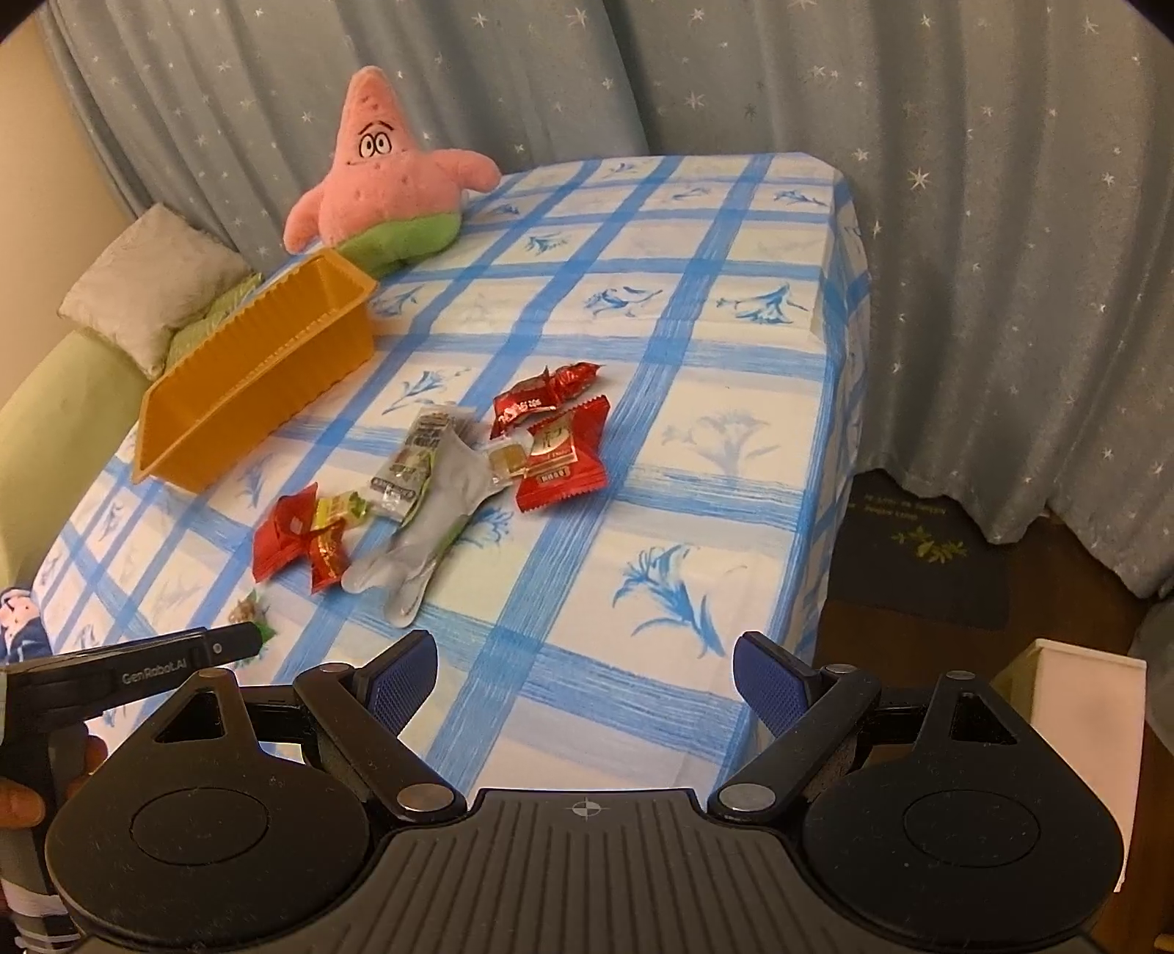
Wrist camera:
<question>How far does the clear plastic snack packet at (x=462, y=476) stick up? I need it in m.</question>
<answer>approx. 0.026 meters</answer>
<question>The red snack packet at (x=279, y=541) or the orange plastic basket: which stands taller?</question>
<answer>the orange plastic basket</answer>
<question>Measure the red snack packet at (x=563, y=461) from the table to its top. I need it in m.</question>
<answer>approx. 0.031 meters</answer>
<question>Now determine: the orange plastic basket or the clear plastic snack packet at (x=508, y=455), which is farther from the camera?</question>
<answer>the orange plastic basket</answer>
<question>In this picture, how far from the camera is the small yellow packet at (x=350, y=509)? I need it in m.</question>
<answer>approx. 0.324 meters</answer>
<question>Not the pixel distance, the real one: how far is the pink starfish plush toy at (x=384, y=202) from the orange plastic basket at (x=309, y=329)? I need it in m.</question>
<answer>approx. 0.167 meters</answer>
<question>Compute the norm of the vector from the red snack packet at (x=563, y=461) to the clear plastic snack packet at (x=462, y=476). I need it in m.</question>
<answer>approx. 0.066 meters</answer>
